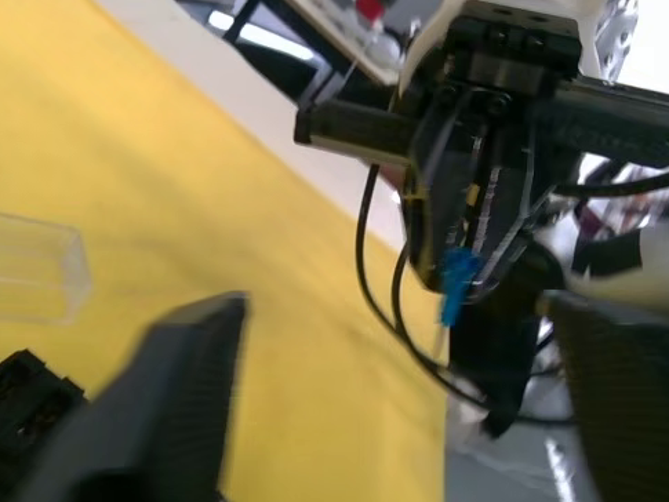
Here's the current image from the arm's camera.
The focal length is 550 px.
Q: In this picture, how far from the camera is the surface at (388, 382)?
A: The depth is 35.5cm.
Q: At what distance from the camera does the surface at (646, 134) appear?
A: Approximately 14.2cm.
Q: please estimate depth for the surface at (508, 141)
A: Close to 14.6cm.
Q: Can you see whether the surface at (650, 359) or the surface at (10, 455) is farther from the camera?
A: Probably the surface at (10, 455).
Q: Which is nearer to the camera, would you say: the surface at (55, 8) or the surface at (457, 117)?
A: The surface at (457, 117) is closer to the camera.
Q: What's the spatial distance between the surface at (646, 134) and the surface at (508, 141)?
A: My estimate is 3.6cm.
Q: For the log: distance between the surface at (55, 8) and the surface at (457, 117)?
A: About 39.3cm, straight-line.
